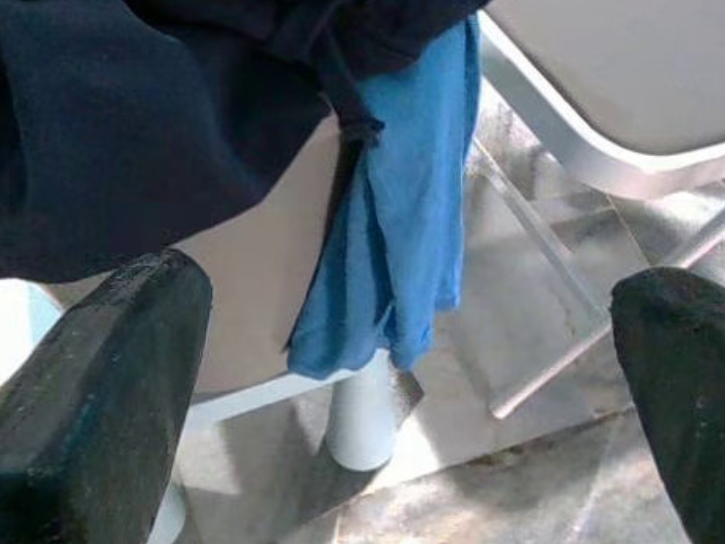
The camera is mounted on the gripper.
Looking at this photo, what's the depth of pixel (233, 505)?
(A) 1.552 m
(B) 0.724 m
B
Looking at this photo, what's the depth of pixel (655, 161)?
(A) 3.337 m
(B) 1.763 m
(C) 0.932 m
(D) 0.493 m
D
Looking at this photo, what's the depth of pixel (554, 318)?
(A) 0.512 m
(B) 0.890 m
B
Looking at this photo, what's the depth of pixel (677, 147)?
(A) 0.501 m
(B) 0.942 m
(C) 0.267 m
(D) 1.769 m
A
